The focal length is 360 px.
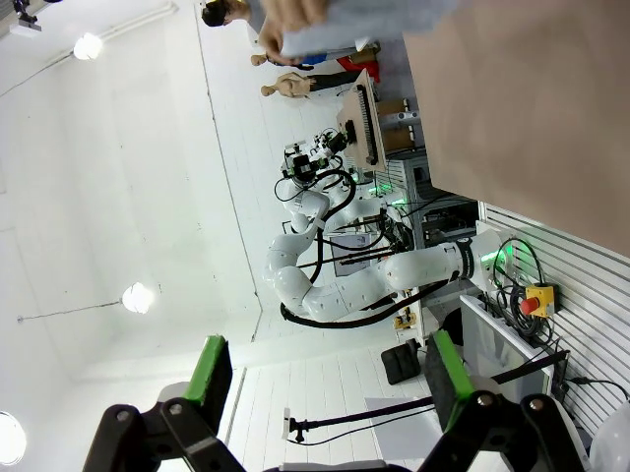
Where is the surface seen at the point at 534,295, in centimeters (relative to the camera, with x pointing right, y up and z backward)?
(54.3, -13.4, -77.1)

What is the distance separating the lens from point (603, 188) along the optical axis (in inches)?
15.78

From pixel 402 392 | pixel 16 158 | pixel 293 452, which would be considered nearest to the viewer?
pixel 293 452

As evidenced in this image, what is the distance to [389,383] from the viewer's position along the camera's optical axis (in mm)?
3320

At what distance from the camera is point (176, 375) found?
4128 millimetres

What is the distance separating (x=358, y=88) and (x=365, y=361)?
2893 mm

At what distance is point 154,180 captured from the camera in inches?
189.91

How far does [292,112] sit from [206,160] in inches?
55.11

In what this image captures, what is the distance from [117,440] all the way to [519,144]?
0.749m

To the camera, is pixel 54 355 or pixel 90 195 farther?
pixel 90 195

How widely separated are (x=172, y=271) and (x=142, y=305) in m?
1.771

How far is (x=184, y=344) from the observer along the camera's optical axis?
4834mm

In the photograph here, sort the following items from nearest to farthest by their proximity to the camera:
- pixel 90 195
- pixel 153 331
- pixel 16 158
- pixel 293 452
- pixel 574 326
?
pixel 574 326 → pixel 293 452 → pixel 16 158 → pixel 90 195 → pixel 153 331

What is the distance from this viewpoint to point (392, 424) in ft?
4.057

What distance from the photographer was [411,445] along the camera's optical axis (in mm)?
1115

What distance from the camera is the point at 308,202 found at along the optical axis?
1213 mm

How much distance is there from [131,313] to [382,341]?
4.093m

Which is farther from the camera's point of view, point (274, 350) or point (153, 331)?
point (153, 331)

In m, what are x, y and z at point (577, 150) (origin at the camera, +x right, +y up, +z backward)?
(0.412, 0.144, -0.444)

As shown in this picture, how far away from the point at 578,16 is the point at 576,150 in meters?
0.216

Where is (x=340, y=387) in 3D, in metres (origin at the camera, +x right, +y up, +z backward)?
(0.240, -1.509, -3.476)

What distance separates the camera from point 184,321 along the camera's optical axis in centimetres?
547.1

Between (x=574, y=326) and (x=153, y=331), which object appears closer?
(x=574, y=326)
